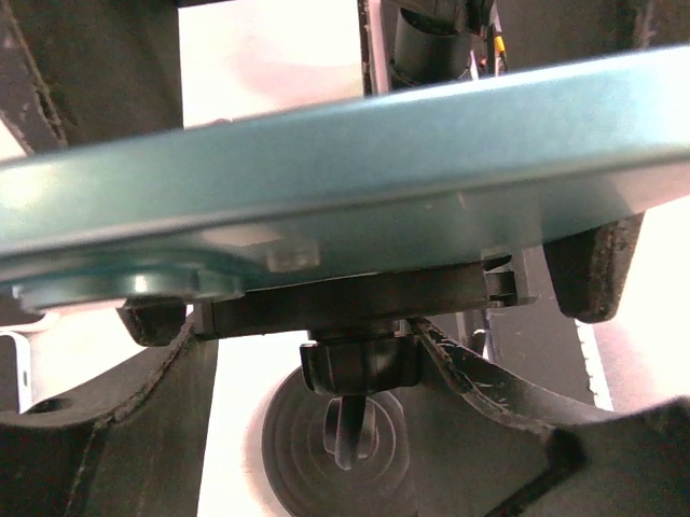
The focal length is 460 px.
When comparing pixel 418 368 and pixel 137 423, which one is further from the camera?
pixel 418 368

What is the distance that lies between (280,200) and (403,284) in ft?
0.240

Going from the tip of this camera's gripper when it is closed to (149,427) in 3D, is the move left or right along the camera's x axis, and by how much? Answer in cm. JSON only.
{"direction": "left", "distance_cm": 2.0}

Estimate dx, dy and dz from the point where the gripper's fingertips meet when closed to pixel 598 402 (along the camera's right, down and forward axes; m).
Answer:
(0.172, 0.074, 0.153)

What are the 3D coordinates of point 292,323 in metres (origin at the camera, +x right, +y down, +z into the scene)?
(-0.012, 0.015, 0.105)

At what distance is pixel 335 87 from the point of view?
1.361 feet

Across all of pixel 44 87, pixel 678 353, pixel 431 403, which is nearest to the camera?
pixel 44 87

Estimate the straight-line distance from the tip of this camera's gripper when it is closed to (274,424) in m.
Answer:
0.178

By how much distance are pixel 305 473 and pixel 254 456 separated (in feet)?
0.114

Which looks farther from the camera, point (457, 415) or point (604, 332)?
point (604, 332)

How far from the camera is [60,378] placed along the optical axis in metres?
0.312

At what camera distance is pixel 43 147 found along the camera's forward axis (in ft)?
0.211

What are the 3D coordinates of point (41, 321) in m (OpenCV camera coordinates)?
(-0.219, 0.046, 0.321)

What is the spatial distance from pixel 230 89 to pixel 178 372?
0.377 metres

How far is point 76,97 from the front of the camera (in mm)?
67

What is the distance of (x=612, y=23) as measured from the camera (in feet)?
0.194

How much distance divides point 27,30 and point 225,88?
0.387 m

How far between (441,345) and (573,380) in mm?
245

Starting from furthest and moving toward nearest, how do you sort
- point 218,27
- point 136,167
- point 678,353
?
1. point 218,27
2. point 678,353
3. point 136,167

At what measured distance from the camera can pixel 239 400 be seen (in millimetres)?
307

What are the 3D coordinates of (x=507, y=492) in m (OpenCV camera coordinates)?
(0.021, 0.031, 0.062)

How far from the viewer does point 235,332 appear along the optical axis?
108mm

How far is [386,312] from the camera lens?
10.6 centimetres

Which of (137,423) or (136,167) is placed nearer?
(136,167)

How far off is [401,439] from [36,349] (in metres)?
0.265

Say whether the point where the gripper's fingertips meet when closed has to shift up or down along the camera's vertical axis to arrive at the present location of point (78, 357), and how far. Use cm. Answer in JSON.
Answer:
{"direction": "down", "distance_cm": 5.2}

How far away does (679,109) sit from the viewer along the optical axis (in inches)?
1.63
